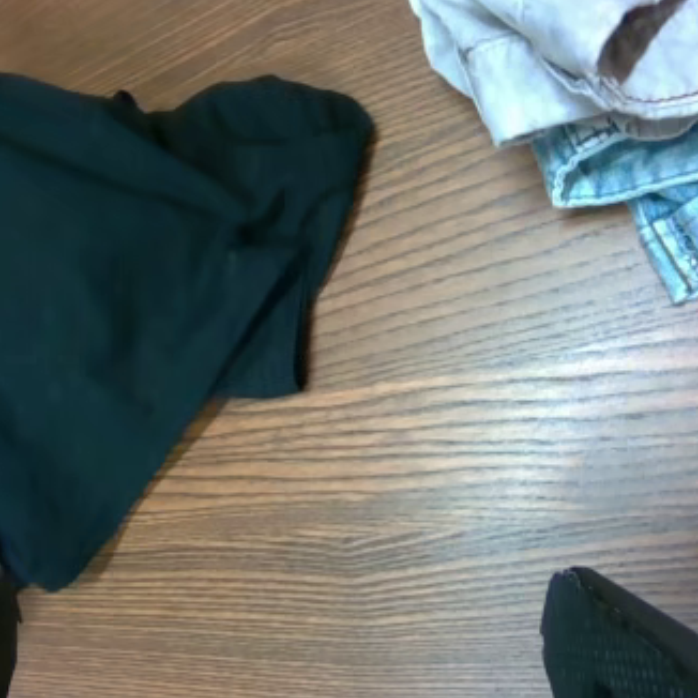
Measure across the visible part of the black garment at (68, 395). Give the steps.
True span ≈ 29.0 cm
Endpoints: (50, 587), (98, 100)
Span in pixels = sqrt((98 - 50)^2 + (587 - 100)^2) = 489 px
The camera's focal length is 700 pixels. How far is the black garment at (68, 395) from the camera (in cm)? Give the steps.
Distance = focal length * true span / span in pixels = 700 * 29.0 / 489 = 41.5 cm
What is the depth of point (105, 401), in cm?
42.1
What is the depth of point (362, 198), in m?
0.36
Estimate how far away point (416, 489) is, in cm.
33.2
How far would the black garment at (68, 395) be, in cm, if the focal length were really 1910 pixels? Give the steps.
Distance = focal length * true span / span in pixels = 1910 * 29.0 / 489 = 113.3 cm
